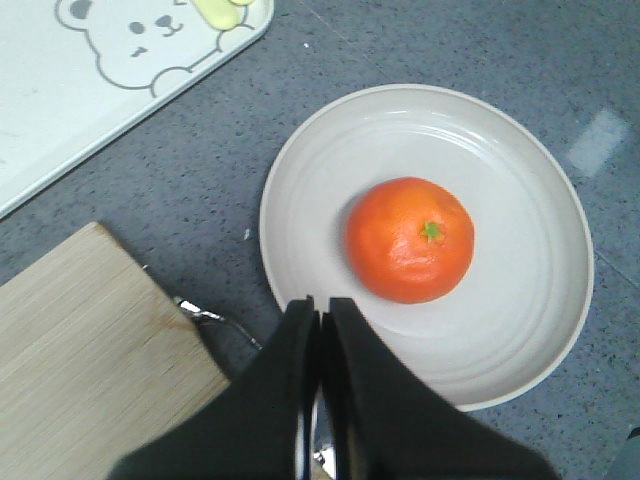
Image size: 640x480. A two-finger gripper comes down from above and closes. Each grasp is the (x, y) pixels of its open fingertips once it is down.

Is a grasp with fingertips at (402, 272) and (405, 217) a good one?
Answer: No

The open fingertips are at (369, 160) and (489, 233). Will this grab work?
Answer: No

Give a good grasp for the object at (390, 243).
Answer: [[348, 187], [462, 304]]

